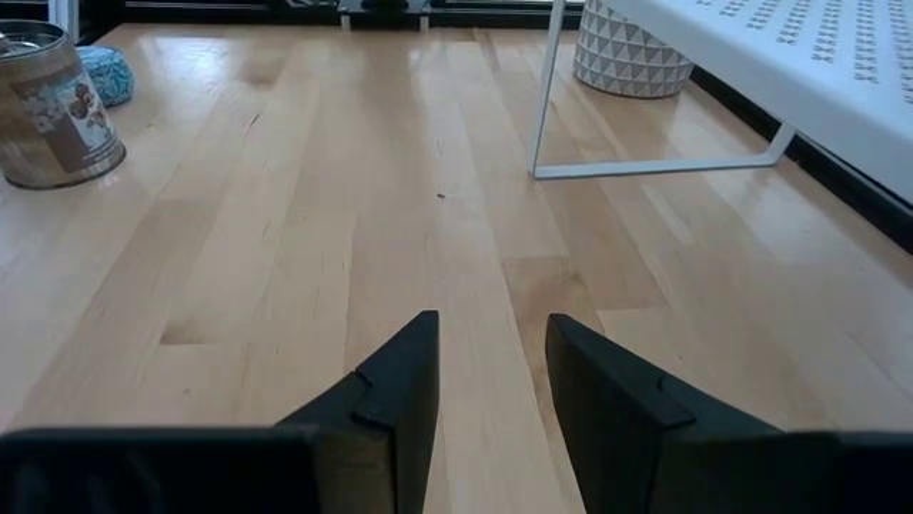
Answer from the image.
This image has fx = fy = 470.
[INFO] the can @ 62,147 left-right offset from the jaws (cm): 28 left
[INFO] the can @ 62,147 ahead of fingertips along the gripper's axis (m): 0.22
